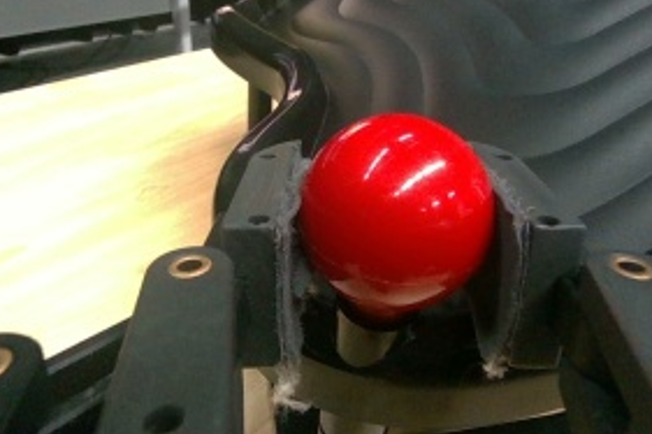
Tell me if the red ball at pixel (397, 210) would slide into a 6 cm opening without touching the sides. (Y/N) Y
What's the distance to the red ball at pixel (397, 210) from the camera position in centimetres? 7.8
